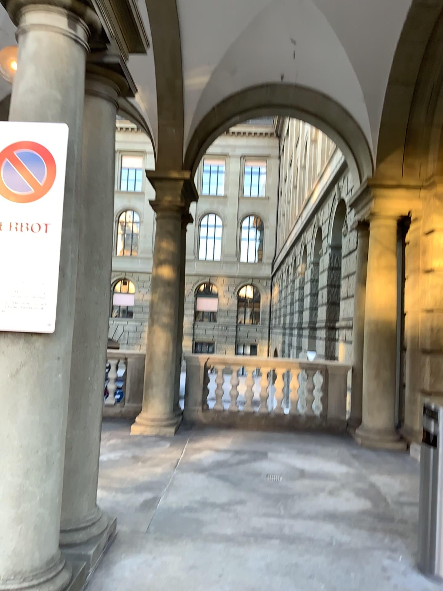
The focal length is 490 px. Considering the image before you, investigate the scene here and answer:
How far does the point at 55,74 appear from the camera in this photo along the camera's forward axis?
2.51 metres

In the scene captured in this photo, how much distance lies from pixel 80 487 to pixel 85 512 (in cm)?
18

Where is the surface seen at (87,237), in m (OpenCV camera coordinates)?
(-0.83, -0.32, 3.07)

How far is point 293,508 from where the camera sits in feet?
12.9

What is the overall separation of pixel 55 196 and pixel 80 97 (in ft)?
2.14

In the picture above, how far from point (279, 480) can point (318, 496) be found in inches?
20.4

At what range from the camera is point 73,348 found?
2.98 meters

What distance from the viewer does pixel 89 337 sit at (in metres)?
3.06

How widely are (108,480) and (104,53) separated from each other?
3.46 meters

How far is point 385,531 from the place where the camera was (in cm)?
354

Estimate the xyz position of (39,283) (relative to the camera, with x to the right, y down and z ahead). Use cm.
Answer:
(-86, -2, 234)

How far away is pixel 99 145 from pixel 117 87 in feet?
1.38

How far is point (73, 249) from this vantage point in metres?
2.93

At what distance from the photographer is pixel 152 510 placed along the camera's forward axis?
12.2 feet

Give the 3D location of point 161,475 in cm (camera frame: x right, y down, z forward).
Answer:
(-56, 176, 463)

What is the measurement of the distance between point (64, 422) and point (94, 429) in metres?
0.56

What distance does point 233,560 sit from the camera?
2.91 meters

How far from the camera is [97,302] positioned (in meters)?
3.09
